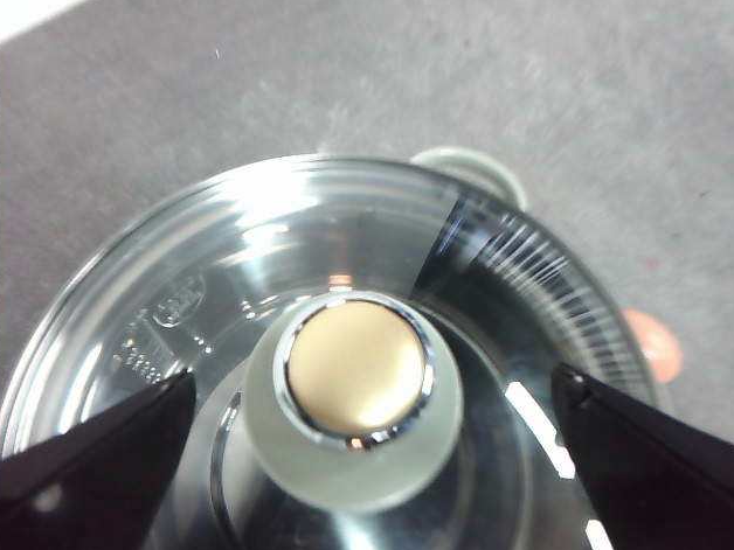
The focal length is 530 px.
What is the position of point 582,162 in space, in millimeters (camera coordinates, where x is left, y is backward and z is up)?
(-178, -437, 93)

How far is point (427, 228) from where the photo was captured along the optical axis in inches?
10.28

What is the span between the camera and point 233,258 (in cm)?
25.3

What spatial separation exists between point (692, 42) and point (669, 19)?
1.44 inches

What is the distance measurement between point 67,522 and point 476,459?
0.775 feet

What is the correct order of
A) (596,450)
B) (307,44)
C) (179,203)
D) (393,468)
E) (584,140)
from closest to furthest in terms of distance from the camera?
(596,450)
(393,468)
(179,203)
(584,140)
(307,44)

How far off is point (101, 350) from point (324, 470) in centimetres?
11.6

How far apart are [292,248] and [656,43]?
0.447m

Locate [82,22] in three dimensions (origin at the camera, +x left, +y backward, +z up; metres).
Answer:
(0.257, -0.485, 0.228)

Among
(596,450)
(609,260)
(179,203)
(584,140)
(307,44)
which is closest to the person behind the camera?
(596,450)

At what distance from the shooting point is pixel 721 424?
0.343m

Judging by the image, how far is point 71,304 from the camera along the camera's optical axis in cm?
21.5

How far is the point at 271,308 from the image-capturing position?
28.1 centimetres

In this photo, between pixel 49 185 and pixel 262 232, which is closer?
pixel 262 232

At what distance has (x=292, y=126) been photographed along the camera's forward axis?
0.439 metres

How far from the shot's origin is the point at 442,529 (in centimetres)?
27.8

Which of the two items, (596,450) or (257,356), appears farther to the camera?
(257,356)

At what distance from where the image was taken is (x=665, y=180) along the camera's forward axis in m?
0.432

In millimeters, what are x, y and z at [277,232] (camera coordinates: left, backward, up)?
(43, -257, 20)

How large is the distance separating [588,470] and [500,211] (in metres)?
0.154

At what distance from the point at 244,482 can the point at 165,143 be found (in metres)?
0.273

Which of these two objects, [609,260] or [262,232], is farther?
[609,260]

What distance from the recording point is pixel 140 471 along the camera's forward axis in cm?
10.6
